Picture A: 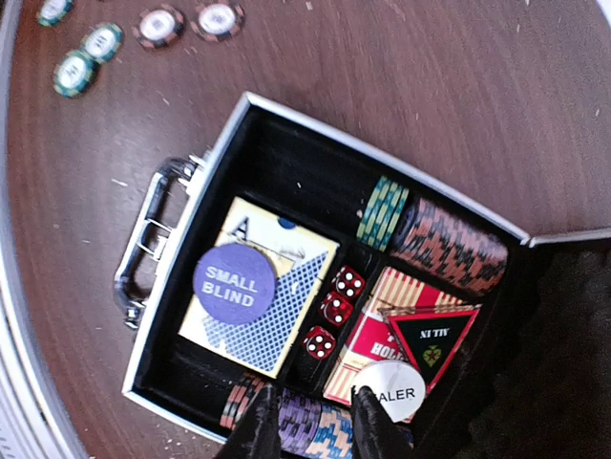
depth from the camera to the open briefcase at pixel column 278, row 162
Maybe 20.3 centimeters.
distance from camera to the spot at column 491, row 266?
Maybe 17.0 centimeters.
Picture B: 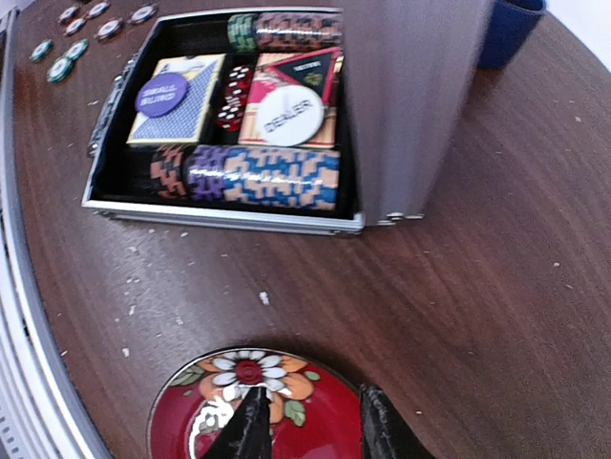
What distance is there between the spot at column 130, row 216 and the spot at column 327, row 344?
About 17.0 centimeters apart.
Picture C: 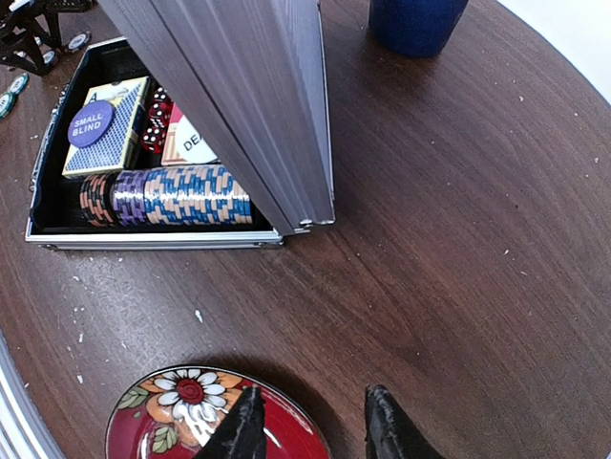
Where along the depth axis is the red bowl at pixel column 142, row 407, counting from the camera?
Depth: 17.3 centimeters.
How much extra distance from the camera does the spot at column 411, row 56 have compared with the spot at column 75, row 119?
The spot at column 411, row 56 is 5.5 centimeters farther back.
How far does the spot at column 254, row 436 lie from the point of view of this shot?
It's roughly 7.6 centimeters from the lens.
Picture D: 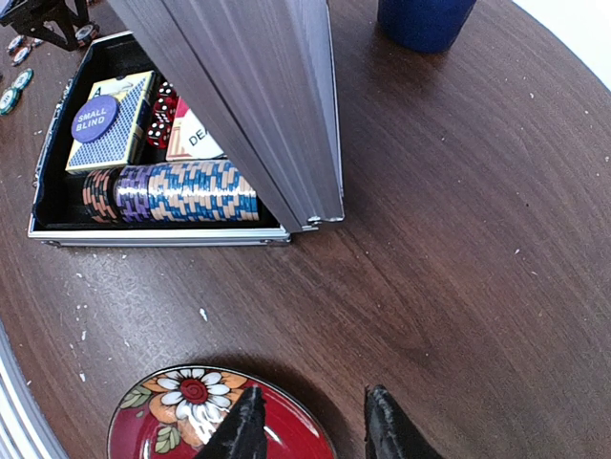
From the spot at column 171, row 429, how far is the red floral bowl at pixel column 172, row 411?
I'd say 1.4 centimeters.
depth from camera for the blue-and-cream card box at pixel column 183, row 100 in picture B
22.9 centimeters, roughly.
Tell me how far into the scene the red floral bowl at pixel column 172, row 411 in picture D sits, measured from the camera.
That's 17.5 centimeters.
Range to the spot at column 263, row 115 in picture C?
7.9 centimeters.
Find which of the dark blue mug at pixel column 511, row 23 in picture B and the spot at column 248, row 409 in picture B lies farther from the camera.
The dark blue mug at pixel column 511, row 23 in picture B, it's more distant.
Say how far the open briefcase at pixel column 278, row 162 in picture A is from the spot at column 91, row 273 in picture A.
I'd say 15.8 centimeters.
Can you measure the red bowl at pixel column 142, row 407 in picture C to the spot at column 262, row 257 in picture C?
About 13.4 centimeters apart.
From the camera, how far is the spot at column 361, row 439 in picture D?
Looks like 17.8 centimeters.
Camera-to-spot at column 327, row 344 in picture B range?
20.4 centimeters from the camera.
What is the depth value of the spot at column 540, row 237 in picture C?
Maybe 22.5 centimeters.
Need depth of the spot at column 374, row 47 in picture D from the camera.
Roughly 26.7 centimeters.
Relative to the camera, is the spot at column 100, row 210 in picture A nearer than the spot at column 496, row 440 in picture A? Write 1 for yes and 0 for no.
0
